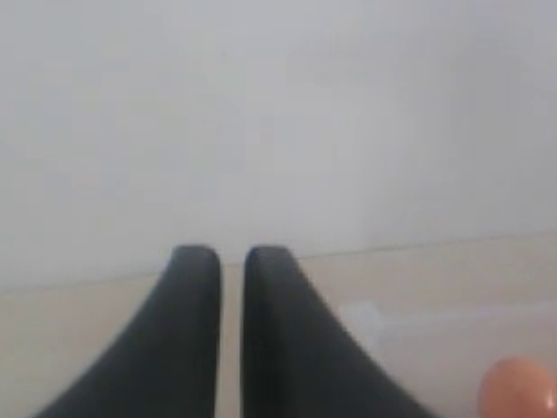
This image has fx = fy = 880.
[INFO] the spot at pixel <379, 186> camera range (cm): 72.6
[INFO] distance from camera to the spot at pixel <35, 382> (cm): 58.7
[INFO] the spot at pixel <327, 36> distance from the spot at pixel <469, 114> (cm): 13.4
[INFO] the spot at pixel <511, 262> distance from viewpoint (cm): 71.1
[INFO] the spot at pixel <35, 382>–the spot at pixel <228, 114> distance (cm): 23.9
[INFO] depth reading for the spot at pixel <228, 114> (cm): 68.3
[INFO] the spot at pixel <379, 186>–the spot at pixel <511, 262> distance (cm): 11.6
